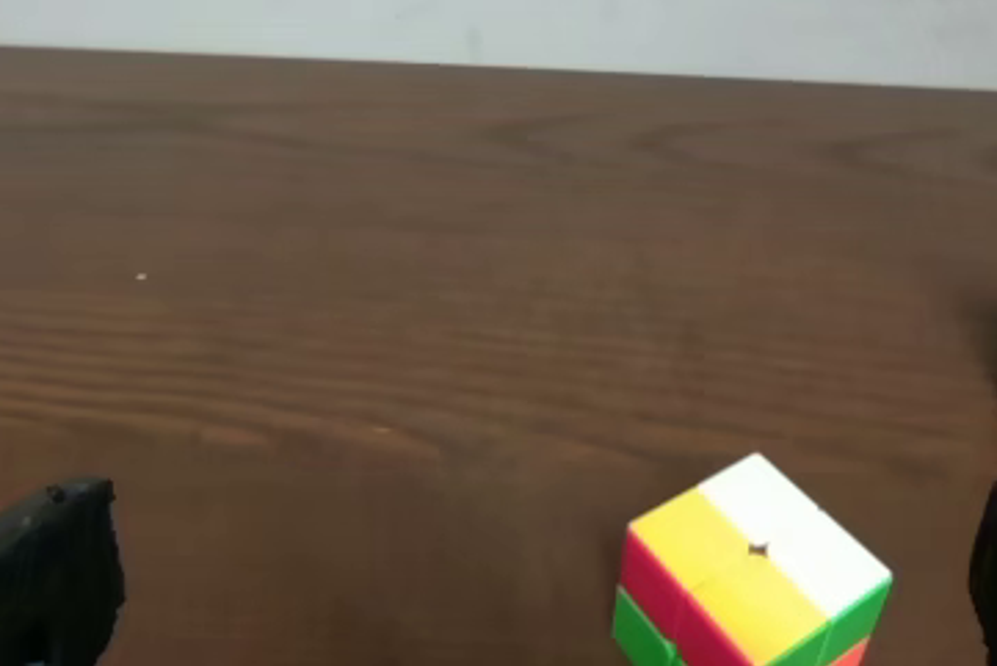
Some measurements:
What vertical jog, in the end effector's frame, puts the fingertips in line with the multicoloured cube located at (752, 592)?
10.8 cm down

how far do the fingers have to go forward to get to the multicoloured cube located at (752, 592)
8.4 cm

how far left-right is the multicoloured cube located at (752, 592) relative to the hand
5.4 cm to the right

